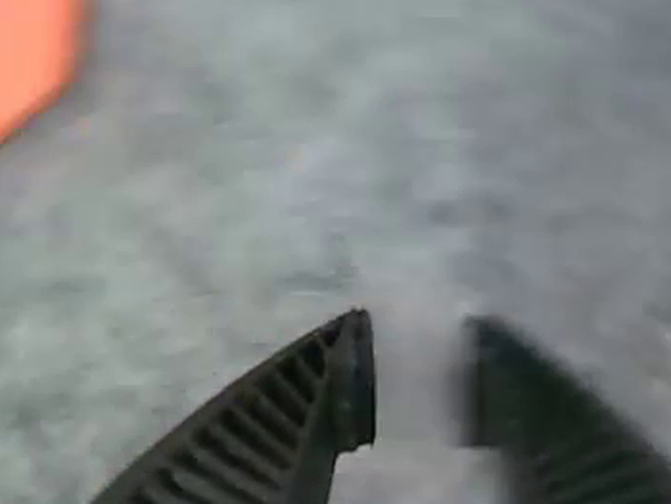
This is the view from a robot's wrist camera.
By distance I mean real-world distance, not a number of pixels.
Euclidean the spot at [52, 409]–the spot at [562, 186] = 5 inches
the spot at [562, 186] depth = 8 inches
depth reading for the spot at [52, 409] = 8 inches
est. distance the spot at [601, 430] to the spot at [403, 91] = 5 inches
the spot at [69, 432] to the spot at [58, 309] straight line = 1 inch
